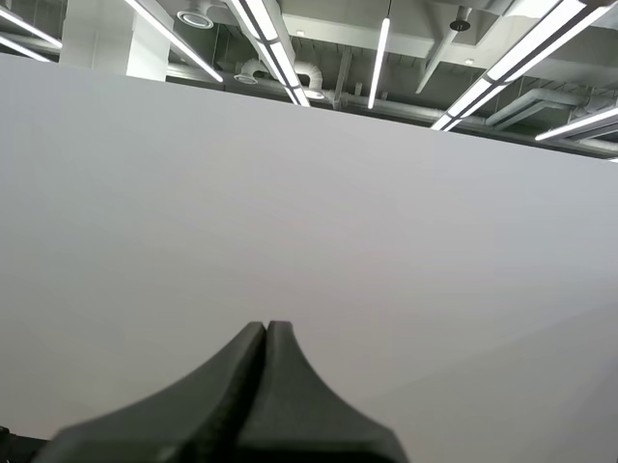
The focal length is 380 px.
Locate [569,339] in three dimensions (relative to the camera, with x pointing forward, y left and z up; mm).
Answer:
(563, -392, -158)

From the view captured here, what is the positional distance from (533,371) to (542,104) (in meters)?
4.287

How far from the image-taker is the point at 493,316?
1.873ft

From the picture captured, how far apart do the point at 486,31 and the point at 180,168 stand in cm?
345.6

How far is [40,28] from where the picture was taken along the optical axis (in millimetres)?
4041

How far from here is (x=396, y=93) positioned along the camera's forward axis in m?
4.615

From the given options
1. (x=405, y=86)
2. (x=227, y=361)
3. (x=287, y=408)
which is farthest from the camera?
(x=405, y=86)

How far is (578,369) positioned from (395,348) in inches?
10.90

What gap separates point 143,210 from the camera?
2.034 feet

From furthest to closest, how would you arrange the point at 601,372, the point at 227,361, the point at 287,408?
the point at 601,372 → the point at 227,361 → the point at 287,408

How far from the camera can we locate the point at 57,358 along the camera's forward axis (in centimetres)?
66.0

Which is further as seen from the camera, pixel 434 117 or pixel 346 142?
pixel 434 117

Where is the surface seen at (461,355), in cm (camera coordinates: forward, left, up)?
(57.6, -23.2, -18.6)

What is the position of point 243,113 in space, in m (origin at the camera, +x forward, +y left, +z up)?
(0.602, 0.109, 0.197)

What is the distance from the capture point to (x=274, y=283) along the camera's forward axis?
59.8 cm

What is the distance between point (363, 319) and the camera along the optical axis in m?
0.586

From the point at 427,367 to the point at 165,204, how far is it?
494mm

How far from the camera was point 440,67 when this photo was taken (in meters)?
4.389

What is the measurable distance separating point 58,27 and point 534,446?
17.390 ft

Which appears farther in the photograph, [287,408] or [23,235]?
[23,235]

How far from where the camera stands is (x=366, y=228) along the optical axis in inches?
23.01

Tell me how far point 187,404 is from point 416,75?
5143 mm

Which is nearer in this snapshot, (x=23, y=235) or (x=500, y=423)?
(x=500, y=423)
